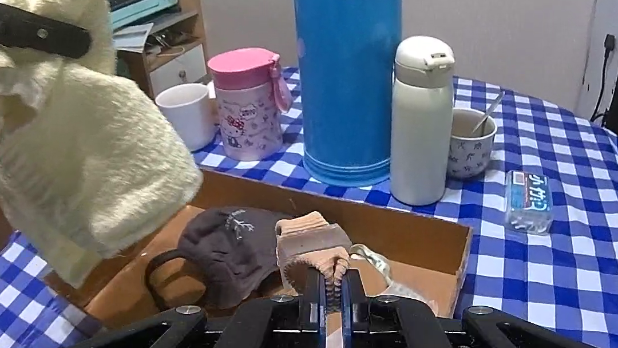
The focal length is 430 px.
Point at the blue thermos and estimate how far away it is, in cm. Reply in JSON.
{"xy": [345, 38], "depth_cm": 43.7}
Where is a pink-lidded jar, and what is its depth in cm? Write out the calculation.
Position in the image: (246, 107)
Edge pixels: (243, 48), (263, 158)
Size in pixels = √((263 - 243)² + (158 - 48)²) = 112 px
Actual size ≈ 15.6 cm
Distance from the camera = focal length × actual size / size in pixels = 430 × 15.6 / 112 = 59.9 cm
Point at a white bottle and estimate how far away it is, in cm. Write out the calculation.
Position in the image: (420, 119)
Edge pixels: (391, 119), (451, 122)
Size in pixels = √((451 - 391)² + (122 - 119)²) = 60 px
Actual size ≈ 6.5 cm
Distance from the camera = focal length × actual size / size in pixels = 430 × 6.5 / 60 = 46.6 cm
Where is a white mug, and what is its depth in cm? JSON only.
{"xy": [183, 112], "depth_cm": 57.5}
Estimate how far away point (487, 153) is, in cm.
51.0
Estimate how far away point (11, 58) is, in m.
0.160
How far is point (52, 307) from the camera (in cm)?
36.7
